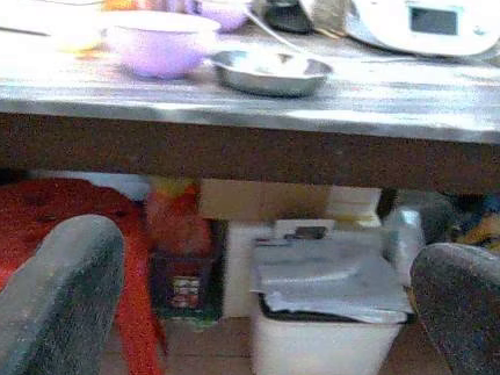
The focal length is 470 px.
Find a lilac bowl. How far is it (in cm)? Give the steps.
Position in the image: (161, 45)
Endpoints: (109, 39), (212, 50)
Size in the image = √((212 − 109)² + (50 − 39)²) = 104 px
Actual size ≈ 12.2 cm
Distance = focal length × actual size ÷ size in the image = 470 × 12.2 ÷ 104 = 55.1 cm
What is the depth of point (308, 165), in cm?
56.0
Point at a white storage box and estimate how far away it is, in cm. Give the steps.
Position in the image: (292, 351)
Endpoints: (251, 339), (383, 361)
Size in the image = √((383 − 251)² + (361 − 339)²) = 134 px
Actual size ≈ 30.2 cm
Distance = focal length × actual size ÷ size in the image = 470 × 30.2 ÷ 134 = 105.9 cm
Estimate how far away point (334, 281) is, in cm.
99.9
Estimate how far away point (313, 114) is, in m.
0.509
